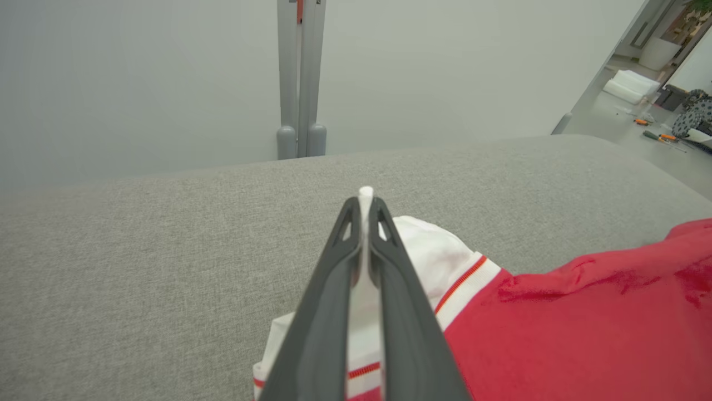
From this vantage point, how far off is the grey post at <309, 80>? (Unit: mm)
approximately 533 mm
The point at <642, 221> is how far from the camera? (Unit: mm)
approximately 301 mm
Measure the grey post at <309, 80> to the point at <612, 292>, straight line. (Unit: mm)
approximately 531 mm
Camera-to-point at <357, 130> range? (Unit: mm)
approximately 661 mm
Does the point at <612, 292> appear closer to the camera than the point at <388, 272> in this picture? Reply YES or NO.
NO
